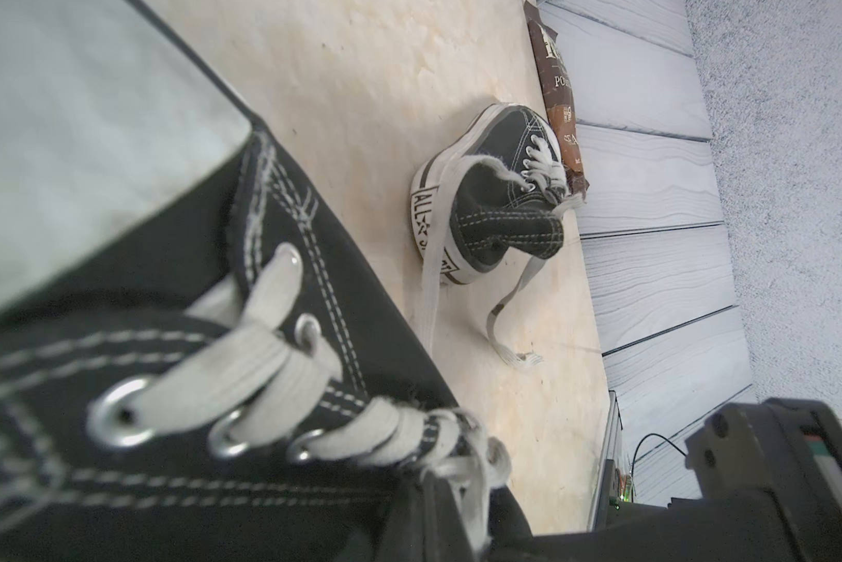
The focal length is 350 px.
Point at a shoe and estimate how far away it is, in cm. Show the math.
Pixel: (490, 183)
Opposite edges: (410, 218), (563, 243)
Apparent size = sqrt((563 - 410)^2 + (243 - 218)^2) = 155 px
True size ≈ 7.0 cm
Depth = focal length * true size / apparent size = 350 * 7.0 / 155 = 15.8 cm
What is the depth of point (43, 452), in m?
0.039
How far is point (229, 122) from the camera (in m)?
0.063
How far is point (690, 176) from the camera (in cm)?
57.5
